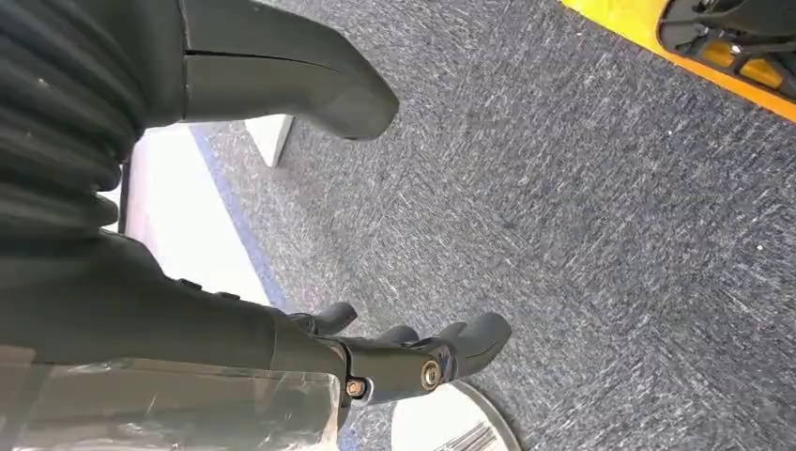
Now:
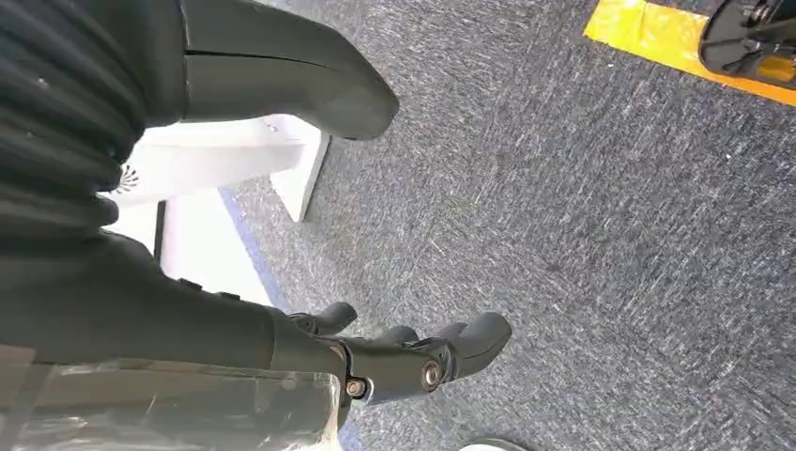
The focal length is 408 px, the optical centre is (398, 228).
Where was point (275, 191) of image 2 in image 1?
[249, 133]
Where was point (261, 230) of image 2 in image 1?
[234, 172]
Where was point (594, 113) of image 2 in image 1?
[559, 80]
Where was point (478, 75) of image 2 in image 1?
[455, 31]
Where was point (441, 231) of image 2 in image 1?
[409, 184]
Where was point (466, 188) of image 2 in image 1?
[435, 144]
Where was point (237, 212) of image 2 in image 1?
[209, 152]
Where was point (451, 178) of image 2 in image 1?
[421, 133]
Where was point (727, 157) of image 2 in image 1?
[669, 133]
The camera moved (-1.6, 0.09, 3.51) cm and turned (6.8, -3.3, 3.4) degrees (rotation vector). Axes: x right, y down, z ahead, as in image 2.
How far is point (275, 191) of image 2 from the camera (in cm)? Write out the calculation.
Same point in image 1: (249, 133)
Lens distortion: small
With the camera's turn undone = (249, 133) rotated by (-6.8, 3.3, -3.4) degrees = (274, 192)
Parallax in x = 274 - 275 = -1 px, too small to triangulate
Depth by eye ≈ 143.5 cm
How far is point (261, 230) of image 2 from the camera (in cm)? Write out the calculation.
Same point in image 1: (234, 172)
Lens distortion: small
With the camera's turn undone = (234, 172) rotated by (-6.8, 3.3, -3.4) degrees = (260, 230)
Parallax in x = 260 - 261 = -1 px, too small to triangulate
Depth by eye ≈ 155.3 cm
